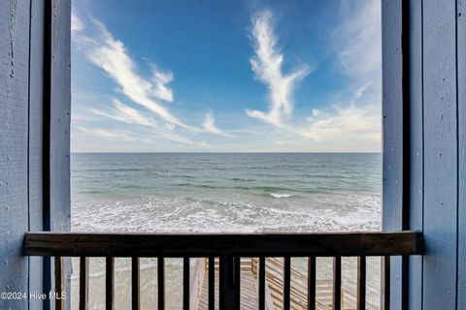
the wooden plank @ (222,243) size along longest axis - 2.0m.
